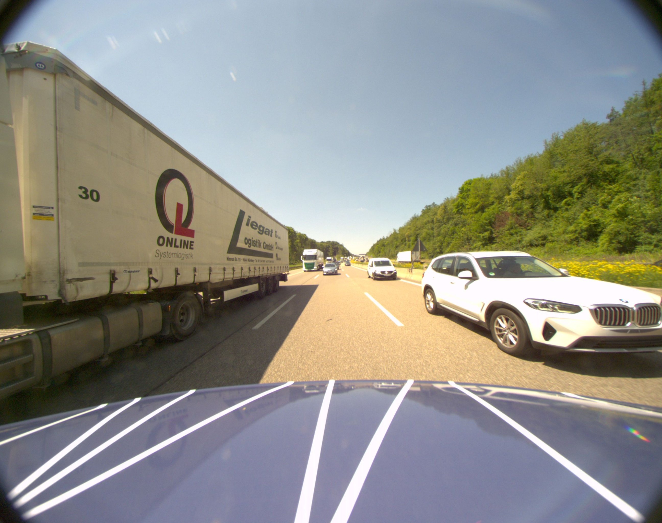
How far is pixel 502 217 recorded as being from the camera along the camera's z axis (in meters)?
49.5

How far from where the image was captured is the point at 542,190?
46.3 metres

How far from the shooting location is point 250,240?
28.9 ft

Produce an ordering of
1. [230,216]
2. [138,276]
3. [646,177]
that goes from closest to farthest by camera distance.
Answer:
[138,276] → [230,216] → [646,177]

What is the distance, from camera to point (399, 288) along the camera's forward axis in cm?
1343

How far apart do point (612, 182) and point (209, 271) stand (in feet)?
182

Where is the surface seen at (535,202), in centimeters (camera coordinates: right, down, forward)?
(4441, -1335, 5082)

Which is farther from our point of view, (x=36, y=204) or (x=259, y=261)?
(x=259, y=261)

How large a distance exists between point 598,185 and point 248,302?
193 ft

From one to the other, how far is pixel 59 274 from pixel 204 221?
10.5ft

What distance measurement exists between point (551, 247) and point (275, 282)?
40.8 meters

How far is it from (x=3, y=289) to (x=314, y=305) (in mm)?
7413

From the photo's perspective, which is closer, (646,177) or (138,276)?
(138,276)

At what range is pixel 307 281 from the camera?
67.9 ft

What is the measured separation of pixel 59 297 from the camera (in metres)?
2.66

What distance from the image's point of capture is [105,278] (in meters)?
3.16

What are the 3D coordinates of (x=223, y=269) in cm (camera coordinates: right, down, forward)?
(-303, 15, 647)

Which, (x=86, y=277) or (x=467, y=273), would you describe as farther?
(x=467, y=273)

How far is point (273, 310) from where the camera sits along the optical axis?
836 cm

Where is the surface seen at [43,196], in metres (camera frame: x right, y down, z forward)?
(-3.26, -0.76, 2.63)

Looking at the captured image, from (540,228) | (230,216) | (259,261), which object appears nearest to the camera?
(230,216)

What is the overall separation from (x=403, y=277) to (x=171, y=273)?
18.0 m

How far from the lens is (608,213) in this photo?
30.9 m
